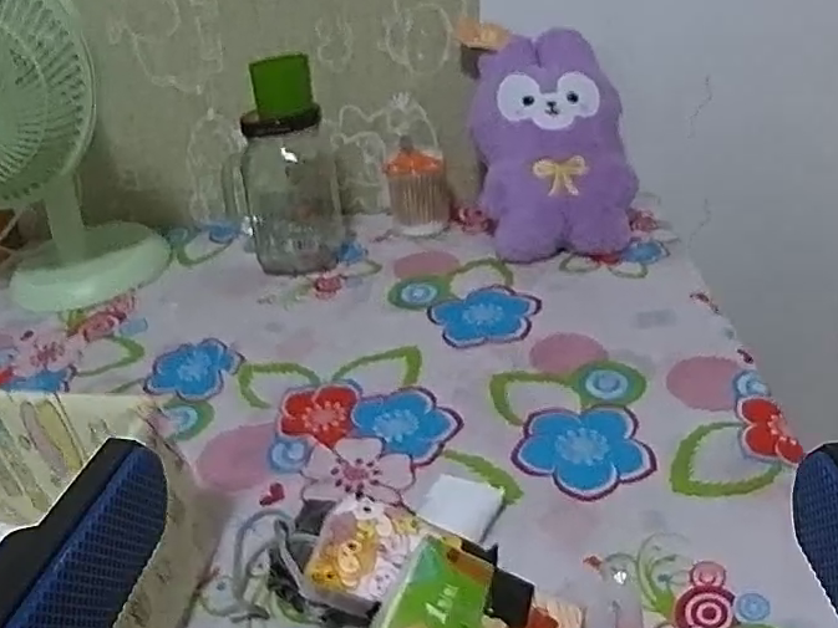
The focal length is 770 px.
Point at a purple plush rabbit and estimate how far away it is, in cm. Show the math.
Position in the image: (543, 111)
Endpoints: (481, 155), (621, 136)
Size in the image = √((621 − 481)² + (155 − 136)²) = 141 px
Physical size ≈ 12.4 cm
Distance = focal length × physical size ÷ size in the image = 770 × 12.4 ÷ 141 = 67.7 cm
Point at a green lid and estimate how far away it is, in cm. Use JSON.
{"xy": [280, 82], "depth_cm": 61.2}
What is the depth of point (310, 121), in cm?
62.9
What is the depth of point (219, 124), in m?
0.758
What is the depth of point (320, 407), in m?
0.477
